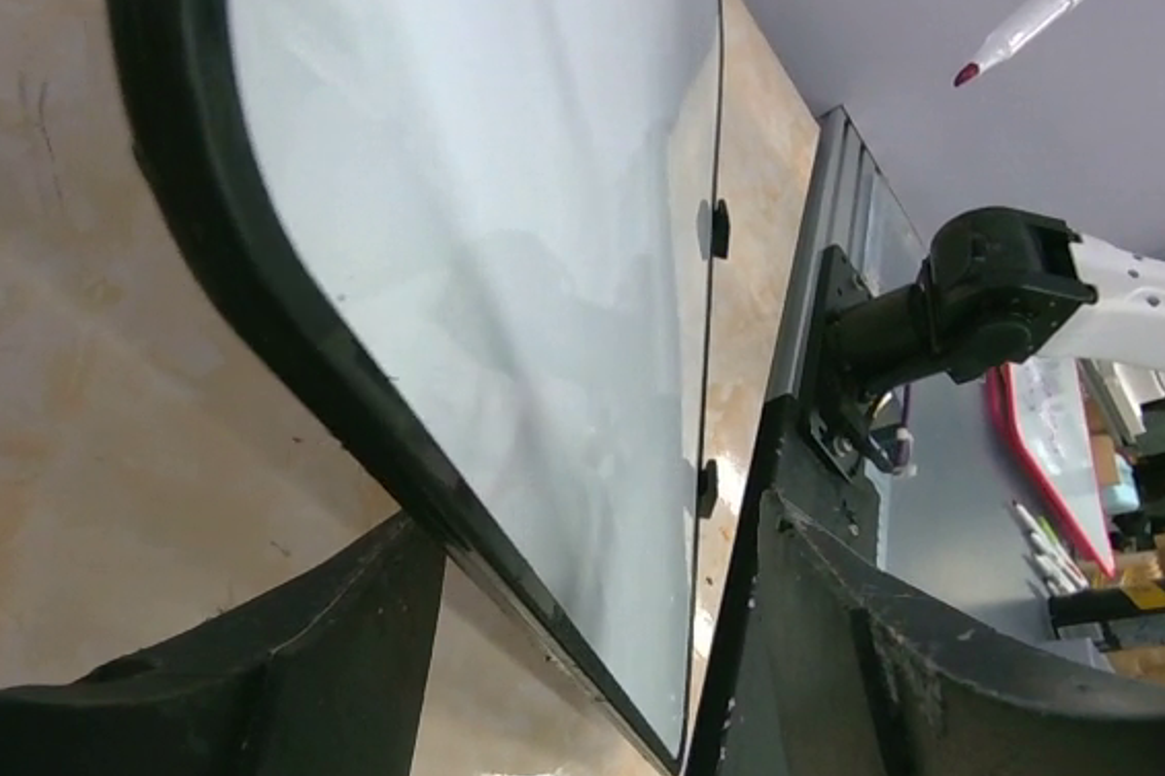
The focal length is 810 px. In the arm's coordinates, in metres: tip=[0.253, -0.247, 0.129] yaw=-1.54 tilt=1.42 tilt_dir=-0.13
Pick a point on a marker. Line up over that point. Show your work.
Marker: pixel (1036, 15)
Where the gripper would land: (298, 621)
Error right in the image ≈ 0.069 m
Error up in the image ≈ 0.129 m
Image right, in the arm's axes = (cos(yaw), sin(yaw)) = (cos(-1.54), sin(-1.54)) = (0.031, -1.000)
Image up, in the arm's axes = (-sin(yaw), cos(yaw)) = (1.000, 0.031)
Move = error right × image right + error up × image up = 0.069 × (0.031, -1.000) + 0.129 × (1.000, 0.031) = (0.131, -0.065) m
New position = tip + move = (0.253, -0.247) + (0.131, -0.065) = (0.384, -0.312) m
Distance to move = √(0.131² + (-0.065)²) = 0.146 m
Lined up to begin with (within 0.02 m)? 0.146 ≥ 0.02, so no
